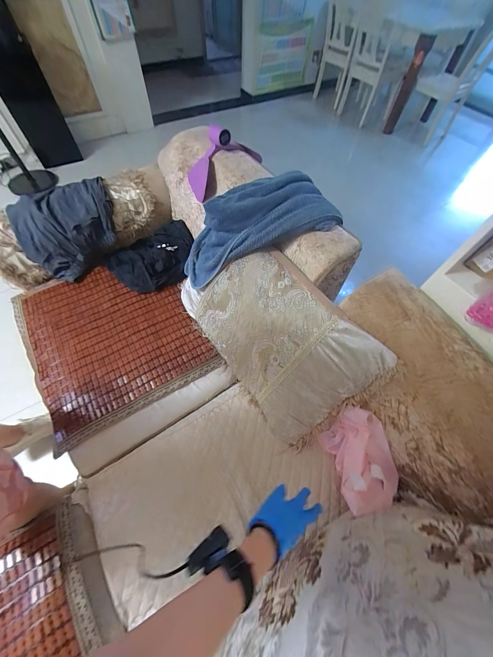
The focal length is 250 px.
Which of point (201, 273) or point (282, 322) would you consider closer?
point (282, 322)

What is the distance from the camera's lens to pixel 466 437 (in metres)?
0.52

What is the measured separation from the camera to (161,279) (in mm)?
1019

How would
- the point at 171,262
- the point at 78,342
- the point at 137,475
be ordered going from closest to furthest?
the point at 137,475
the point at 78,342
the point at 171,262

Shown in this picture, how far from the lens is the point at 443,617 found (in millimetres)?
363

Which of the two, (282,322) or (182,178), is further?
(182,178)

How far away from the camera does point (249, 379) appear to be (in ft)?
2.53

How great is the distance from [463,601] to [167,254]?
116.8cm

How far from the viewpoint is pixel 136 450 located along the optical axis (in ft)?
2.53

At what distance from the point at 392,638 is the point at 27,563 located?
79.2 cm

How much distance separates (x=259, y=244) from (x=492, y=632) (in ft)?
2.57

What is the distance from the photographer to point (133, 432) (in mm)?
802

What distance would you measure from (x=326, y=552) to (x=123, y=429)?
0.63 metres

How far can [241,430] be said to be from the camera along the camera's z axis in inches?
30.35

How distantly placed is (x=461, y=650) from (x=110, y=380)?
0.92 meters

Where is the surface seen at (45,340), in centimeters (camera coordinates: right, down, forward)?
(-72.5, 4.2, 92.1)

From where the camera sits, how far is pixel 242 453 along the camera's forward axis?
75.1 centimetres

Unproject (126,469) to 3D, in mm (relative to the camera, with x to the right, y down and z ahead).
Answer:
(-346, 405, 733)

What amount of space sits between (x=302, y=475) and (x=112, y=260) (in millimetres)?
1079

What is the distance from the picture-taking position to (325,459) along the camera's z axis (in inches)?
29.74

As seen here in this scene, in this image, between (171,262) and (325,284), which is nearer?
(325,284)

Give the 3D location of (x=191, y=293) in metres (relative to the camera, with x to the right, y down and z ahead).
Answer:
(-0.191, -0.122, 0.885)

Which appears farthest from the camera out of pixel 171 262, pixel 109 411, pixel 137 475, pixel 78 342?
pixel 171 262
